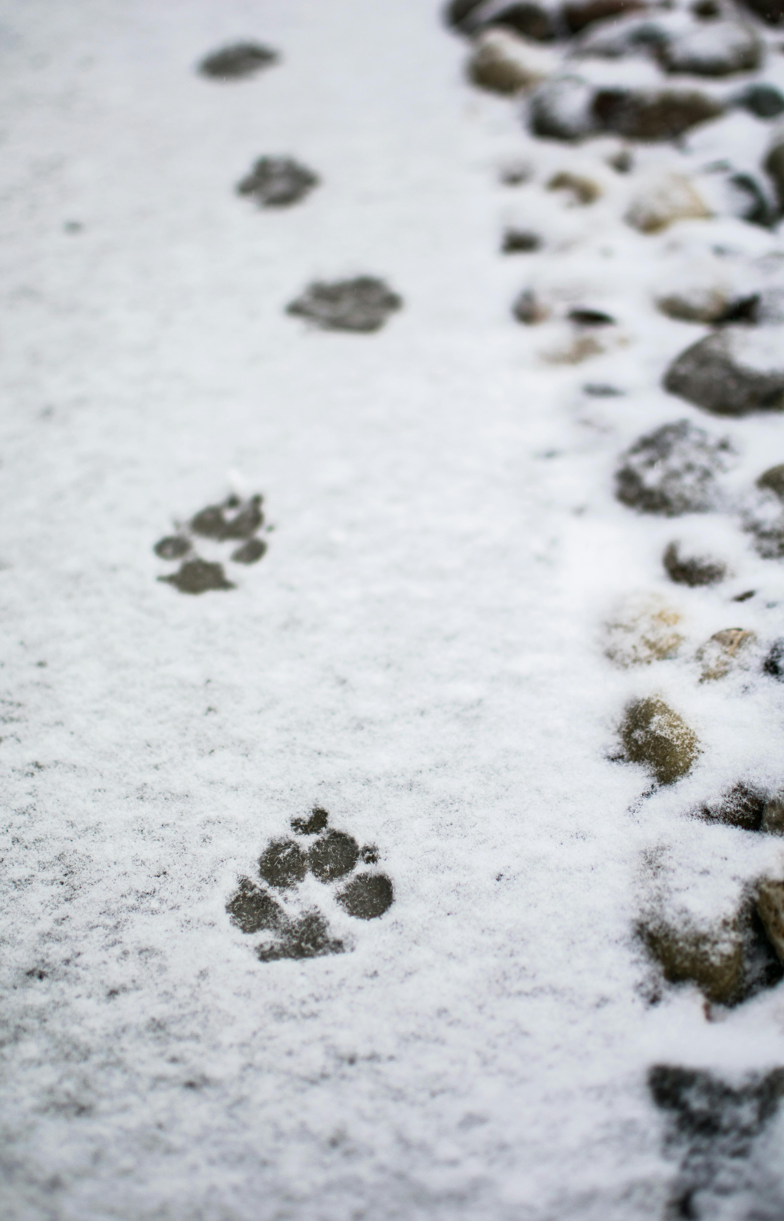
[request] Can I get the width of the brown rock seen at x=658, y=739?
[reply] About 1.5 inches
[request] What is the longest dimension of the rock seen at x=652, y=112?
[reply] About 4.1 inches
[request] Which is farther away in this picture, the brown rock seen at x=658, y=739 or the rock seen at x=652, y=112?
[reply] The rock
